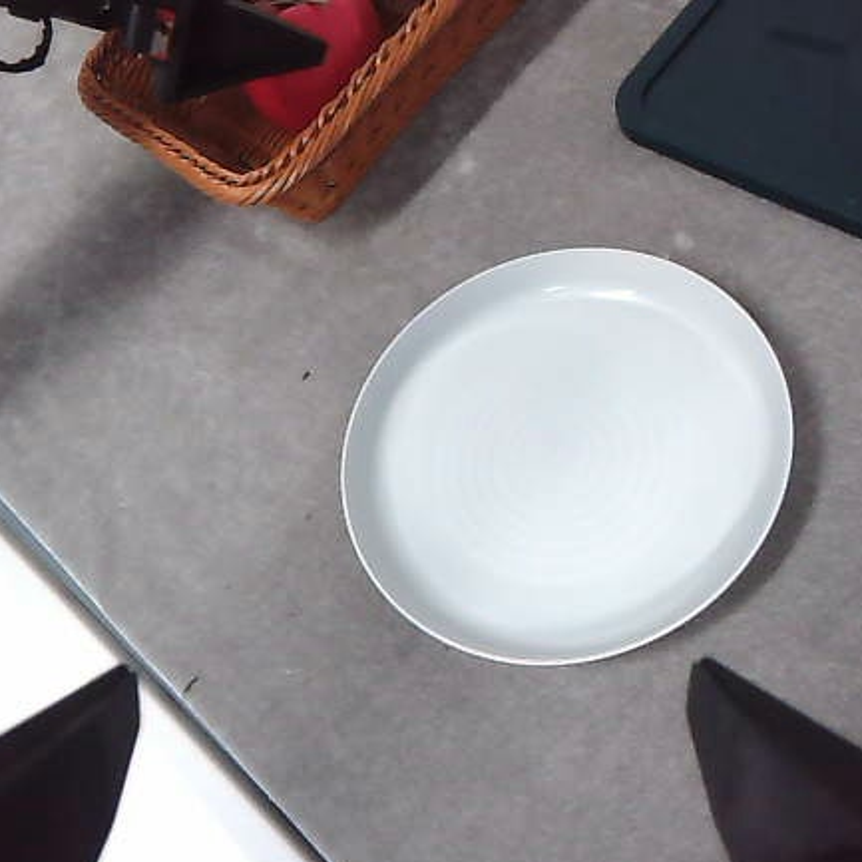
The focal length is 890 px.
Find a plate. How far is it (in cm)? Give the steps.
Position in the image: (566, 456)
Opposite edges: (347, 530), (787, 383)
Size in pixels = sqrt((787 - 347)^2 + (530 - 383)^2) = 464 px
Actual size ≈ 18.7 cm
Distance from the camera = focal length * actual size / size in pixels = 890 * 18.7 / 464 = 35.9 cm
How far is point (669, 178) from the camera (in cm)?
41.8
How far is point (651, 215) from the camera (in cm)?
41.3
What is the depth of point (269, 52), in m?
0.435
